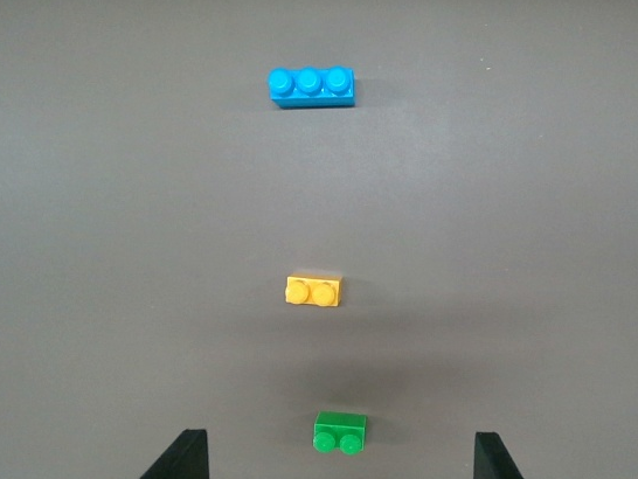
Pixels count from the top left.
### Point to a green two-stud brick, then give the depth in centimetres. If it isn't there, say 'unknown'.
(x=341, y=434), 55.9 centimeters

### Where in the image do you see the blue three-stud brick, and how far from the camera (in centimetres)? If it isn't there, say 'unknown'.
(x=312, y=87), 50.5 centimeters

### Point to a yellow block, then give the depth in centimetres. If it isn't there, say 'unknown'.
(x=313, y=291), 52.8 centimeters

